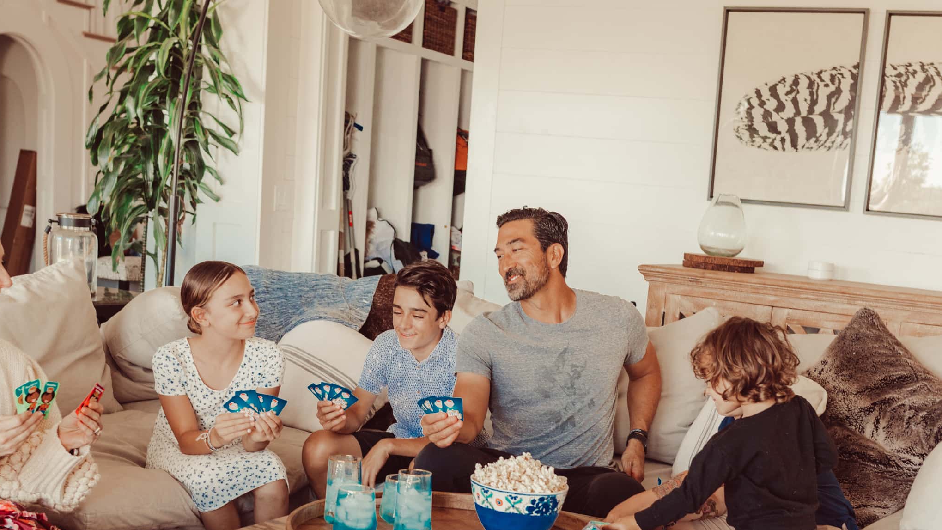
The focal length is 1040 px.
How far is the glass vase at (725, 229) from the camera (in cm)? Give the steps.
Edge pixels: (721, 193), (721, 256)
Real size ≈ 27.1 cm
Size in the image = 256 - 193 = 63 px
Depth = focal length * real size / size in the image = 1040 * 27.1 / 63 = 447.4 cm
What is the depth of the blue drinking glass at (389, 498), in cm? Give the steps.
Edge pixels: (391, 474), (386, 522)
Real size ≈ 9.4 cm
Size in the image = sqrt((391 - 386)^2 + (522 - 474)^2) = 48 px
Depth = focal length * real size / size in the image = 1040 * 9.4 / 48 = 203.7 cm
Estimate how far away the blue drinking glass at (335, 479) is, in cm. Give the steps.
Edge pixels: (337, 454), (332, 523)
Real size ≈ 12.9 cm
Size in the image = sqrt((337 - 332)^2 + (523 - 454)^2) = 69 px
Depth = focal length * real size / size in the image = 1040 * 12.9 / 69 = 194.4 cm
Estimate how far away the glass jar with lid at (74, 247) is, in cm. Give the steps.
Edge pixels: (89, 215), (89, 291)
Real size ≈ 27.5 cm
Size in the image = 291 - 215 = 76 px
Depth = focal length * real size / size in the image = 1040 * 27.5 / 76 = 376.3 cm
